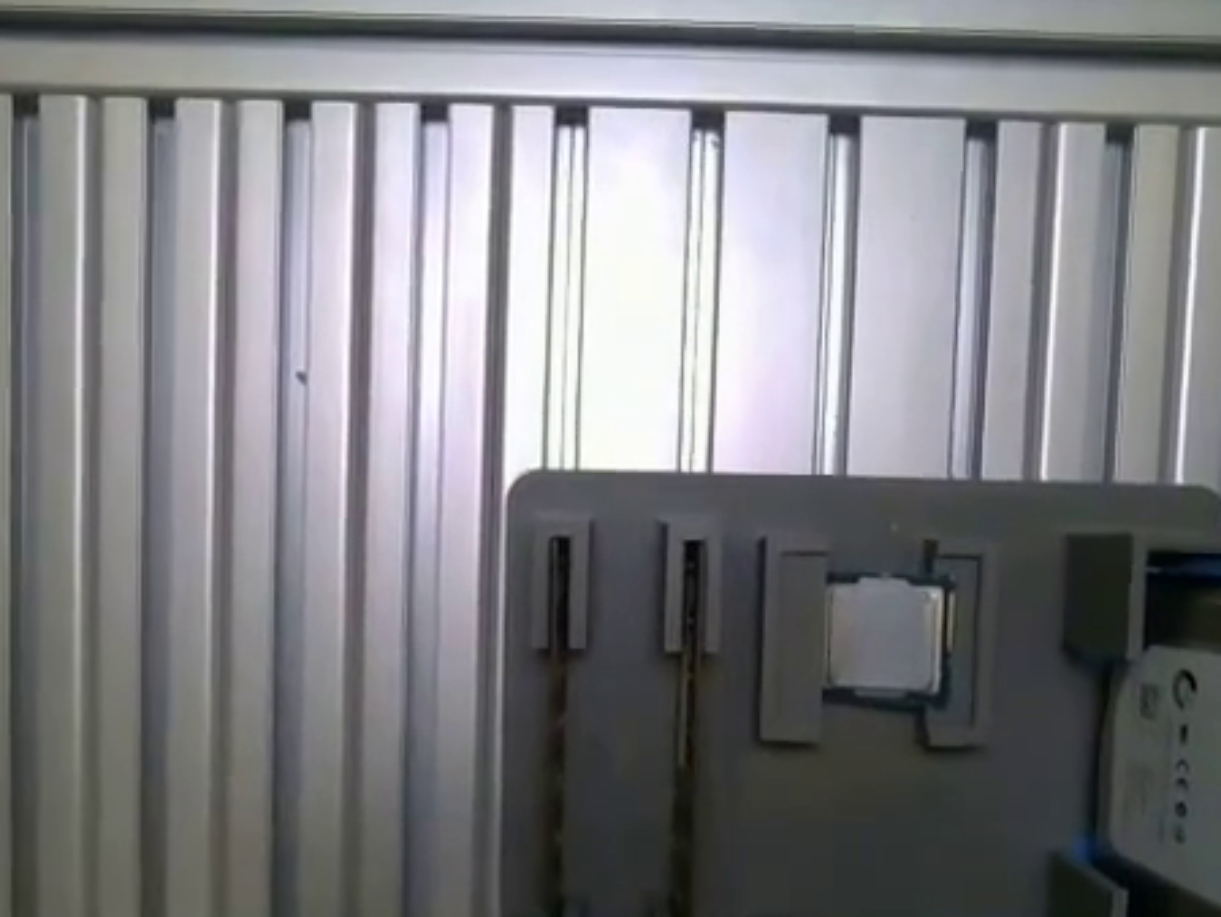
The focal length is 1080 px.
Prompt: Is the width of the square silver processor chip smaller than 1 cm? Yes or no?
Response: No.

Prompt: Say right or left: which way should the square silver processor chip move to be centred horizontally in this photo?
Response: left

